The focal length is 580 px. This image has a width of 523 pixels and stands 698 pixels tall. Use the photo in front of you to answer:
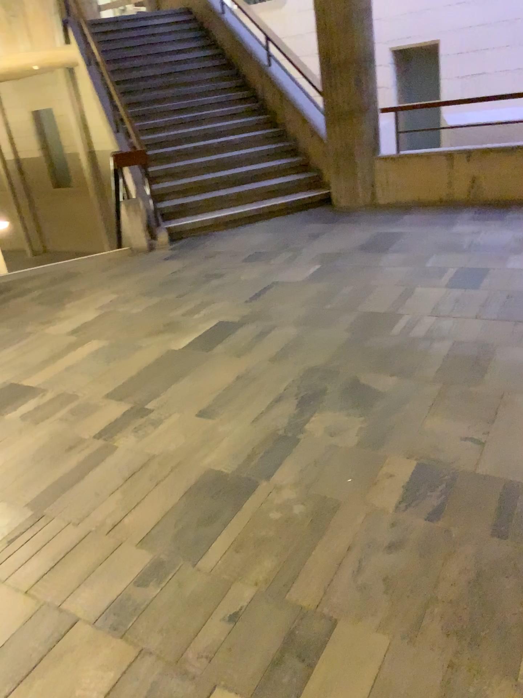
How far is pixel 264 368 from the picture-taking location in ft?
10.1

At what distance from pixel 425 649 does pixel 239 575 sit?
1.92 feet

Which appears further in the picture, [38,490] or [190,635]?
[38,490]

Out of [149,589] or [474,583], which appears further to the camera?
[149,589]

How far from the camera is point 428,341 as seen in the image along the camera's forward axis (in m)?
3.11

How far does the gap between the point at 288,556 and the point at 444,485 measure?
0.62m

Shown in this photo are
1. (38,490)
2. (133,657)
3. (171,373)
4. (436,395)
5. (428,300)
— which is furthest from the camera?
(428,300)

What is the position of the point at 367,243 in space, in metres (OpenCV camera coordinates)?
(0.91, -0.83, 4.89)

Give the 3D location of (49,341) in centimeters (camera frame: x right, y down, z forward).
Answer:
(-144, 0, 393)

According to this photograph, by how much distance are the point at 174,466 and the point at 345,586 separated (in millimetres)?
941

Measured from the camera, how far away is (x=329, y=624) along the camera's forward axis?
1603 millimetres

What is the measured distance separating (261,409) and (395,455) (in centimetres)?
71

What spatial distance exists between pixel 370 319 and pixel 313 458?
1387 millimetres

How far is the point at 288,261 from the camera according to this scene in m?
4.72

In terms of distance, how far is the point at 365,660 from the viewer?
1492mm

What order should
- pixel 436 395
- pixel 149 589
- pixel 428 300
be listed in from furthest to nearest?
pixel 428 300 > pixel 436 395 > pixel 149 589

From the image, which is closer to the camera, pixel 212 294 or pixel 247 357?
pixel 247 357

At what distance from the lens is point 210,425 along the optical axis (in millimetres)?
2650

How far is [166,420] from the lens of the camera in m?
2.75

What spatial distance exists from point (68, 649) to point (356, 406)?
4.90 ft

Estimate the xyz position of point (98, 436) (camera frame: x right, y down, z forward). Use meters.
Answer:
(-0.76, 0.44, 2.70)

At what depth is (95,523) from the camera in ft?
6.99

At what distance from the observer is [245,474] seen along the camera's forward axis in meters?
2.27
